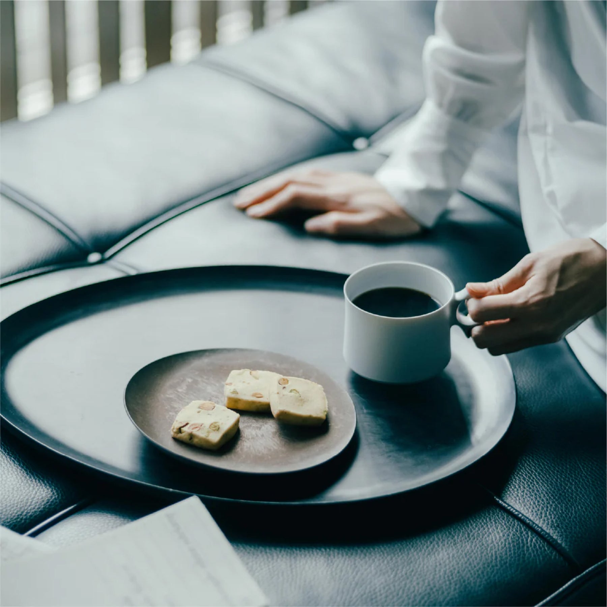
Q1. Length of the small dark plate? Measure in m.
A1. About 0.171 m

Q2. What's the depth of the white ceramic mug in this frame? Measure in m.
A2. About 0.898 m

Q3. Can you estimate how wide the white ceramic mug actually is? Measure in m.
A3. About 0.102 m

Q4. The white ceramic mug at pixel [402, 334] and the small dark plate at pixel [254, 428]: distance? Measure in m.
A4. About 0.135 m

